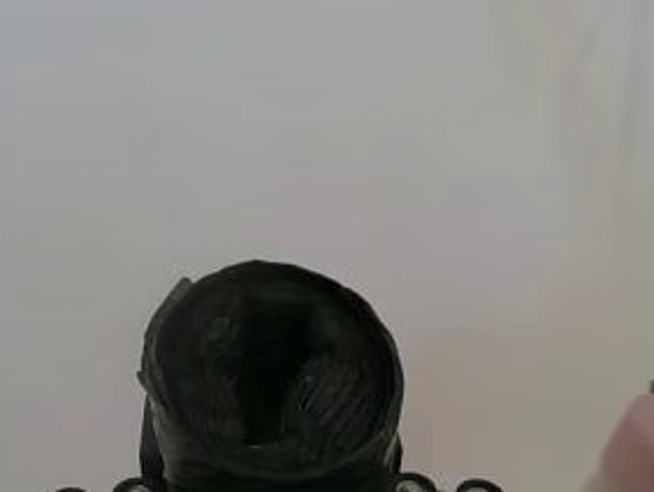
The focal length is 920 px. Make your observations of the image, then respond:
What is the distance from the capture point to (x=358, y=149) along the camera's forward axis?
0.398 meters

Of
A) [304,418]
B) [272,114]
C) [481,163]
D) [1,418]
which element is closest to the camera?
[304,418]

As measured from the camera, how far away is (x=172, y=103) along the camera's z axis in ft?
1.049

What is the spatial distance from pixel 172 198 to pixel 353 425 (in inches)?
7.56

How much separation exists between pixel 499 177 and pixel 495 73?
0.170 feet

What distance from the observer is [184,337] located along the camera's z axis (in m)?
0.146

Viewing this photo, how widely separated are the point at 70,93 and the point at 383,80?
159 mm

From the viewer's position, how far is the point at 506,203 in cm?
48.5

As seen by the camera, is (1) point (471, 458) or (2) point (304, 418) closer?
(2) point (304, 418)

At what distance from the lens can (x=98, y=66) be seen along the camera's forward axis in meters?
0.296

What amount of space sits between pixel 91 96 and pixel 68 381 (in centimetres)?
9.4

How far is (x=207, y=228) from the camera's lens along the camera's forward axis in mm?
334

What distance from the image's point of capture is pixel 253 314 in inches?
5.95

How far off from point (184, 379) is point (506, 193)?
1.188 feet

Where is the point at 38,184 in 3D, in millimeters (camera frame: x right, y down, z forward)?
(-91, -19, 281)

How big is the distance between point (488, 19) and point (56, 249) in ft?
0.849

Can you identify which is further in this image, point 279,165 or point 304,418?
point 279,165

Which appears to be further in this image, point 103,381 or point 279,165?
point 279,165

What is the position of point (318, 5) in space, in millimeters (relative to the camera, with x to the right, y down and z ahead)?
(-4, -95, 374)

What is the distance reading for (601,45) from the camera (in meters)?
0.536

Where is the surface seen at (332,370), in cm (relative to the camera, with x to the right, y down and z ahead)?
(0.1, 2.0, 14.9)

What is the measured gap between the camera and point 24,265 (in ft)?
0.917

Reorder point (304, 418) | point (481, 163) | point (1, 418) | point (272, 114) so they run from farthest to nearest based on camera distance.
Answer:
point (481, 163) > point (272, 114) > point (1, 418) > point (304, 418)
